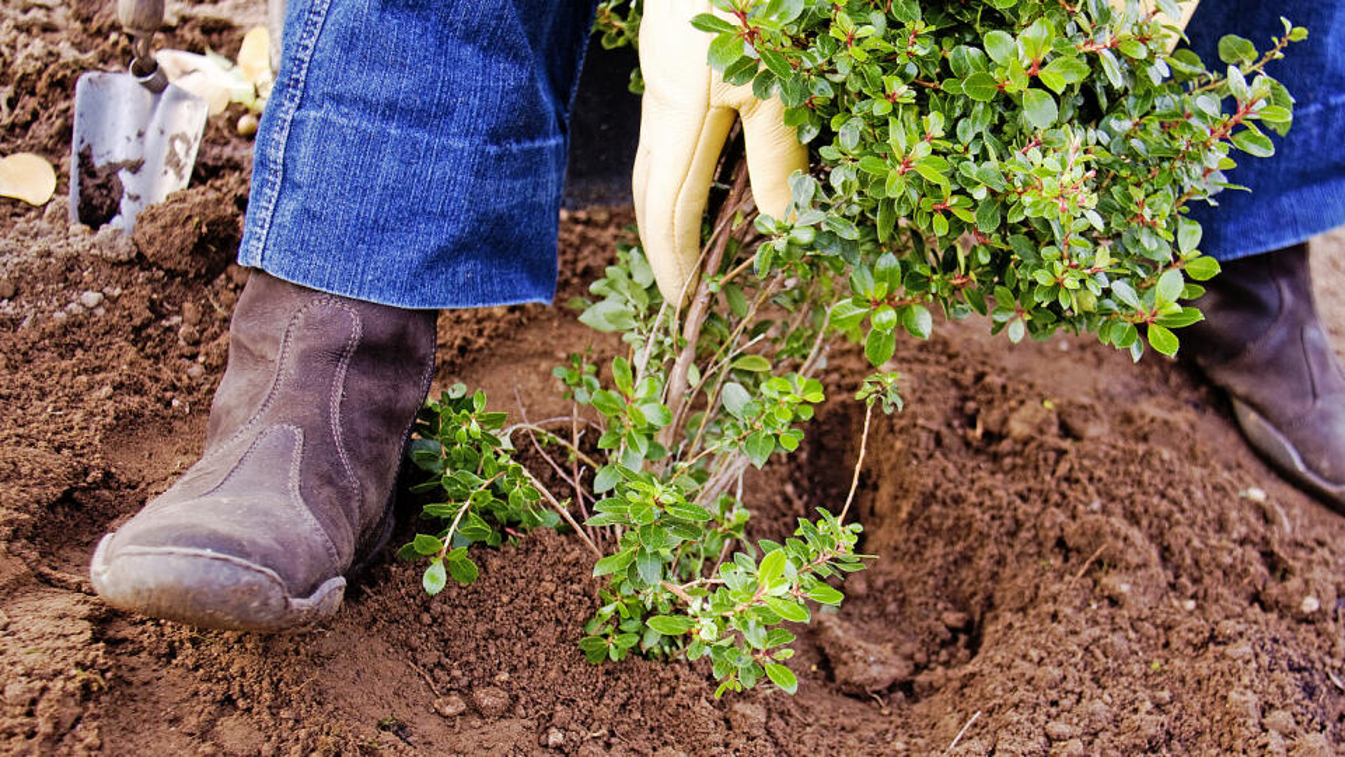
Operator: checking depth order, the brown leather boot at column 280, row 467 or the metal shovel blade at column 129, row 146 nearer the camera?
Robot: It looks like the brown leather boot is nearer.
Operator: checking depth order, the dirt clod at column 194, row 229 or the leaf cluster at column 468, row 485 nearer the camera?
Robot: It looks like the leaf cluster is nearer.
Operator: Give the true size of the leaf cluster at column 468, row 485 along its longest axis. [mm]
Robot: Best guess, 92 millimetres.
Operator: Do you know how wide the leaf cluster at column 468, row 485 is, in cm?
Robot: Approximately 5.8 centimetres.
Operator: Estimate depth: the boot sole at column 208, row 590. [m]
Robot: Depth: 0.493 metres.
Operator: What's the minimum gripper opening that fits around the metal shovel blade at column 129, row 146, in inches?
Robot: Looks like 3.1 inches.
